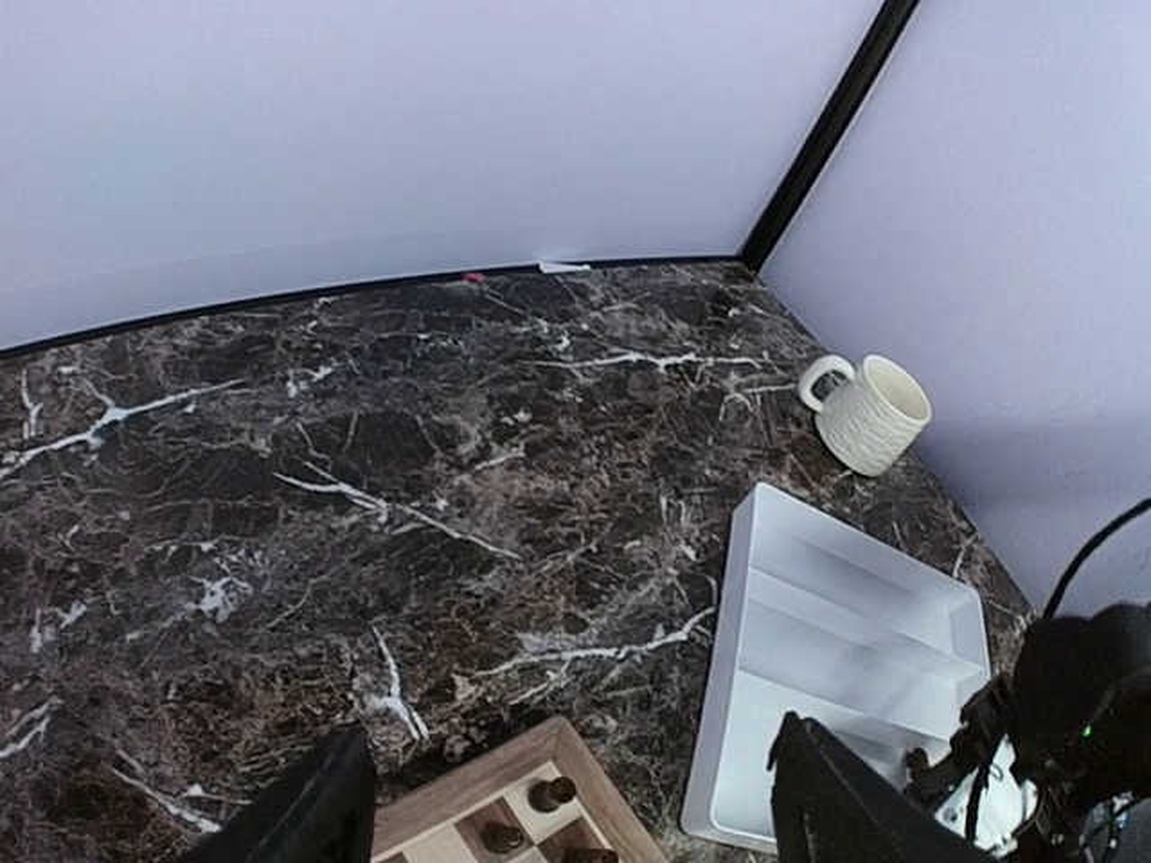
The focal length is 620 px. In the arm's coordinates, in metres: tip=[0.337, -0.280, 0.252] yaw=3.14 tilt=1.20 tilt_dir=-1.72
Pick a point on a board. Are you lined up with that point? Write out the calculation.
Board: pixel (434, 826)
Spot straight below the gripper: (416, 846)
Gap right in the image ~ 0.008 m
Gap up in the image ~ 0.012 m
Image right, in the arm's axes = (cos(yaw), sin(yaw)) = (cos(3.14), sin(3.14)) = (-1.000, 0.002)
Image up, in the arm's axes = (-sin(yaw), cos(yaw)) = (-0.002, -1.000)
Move = gap right * image right + gap up * image up = 0.008 * (-1.000, 0.002) + 0.012 * (-0.002, -1.000) = (-0.008, -0.012) m
New position = tip + move = (0.337, -0.280) + (-0.008, -0.012) = (0.329, -0.292) m
Distance to move = sqrt((-0.008)**2 + (-0.012)**2) = 0.014 m
Lined up (within 0.02 m)? 0.014 < 0.02, so yes
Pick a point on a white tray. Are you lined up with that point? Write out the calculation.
White tray: pixel (846, 633)
Spot straight below the gripper: (416, 846)
Gap right in the image ~ 0.313 m
Gap up in the image ~ 0.154 m
Image right, in the arm's axes = (cos(yaw), sin(yaw)) = (cos(3.14), sin(3.14)) = (-1.000, 0.002)
Image up, in the arm's axes = (-sin(yaw), cos(yaw)) = (-0.002, -1.000)
Move = gap right * image right + gap up * image up = 0.313 * (-1.000, 0.002) + 0.154 * (-0.002, -1.000) = (-0.313, -0.153) m
New position = tip + move = (0.337, -0.280) + (-0.313, -0.153) = (0.024, -0.433) m
Distance to move = sqrt((-0.313)**2 + (-0.153)**2) = 0.348 m
Lined up (within 0.02 m)? 0.348 >= 0.02, so no
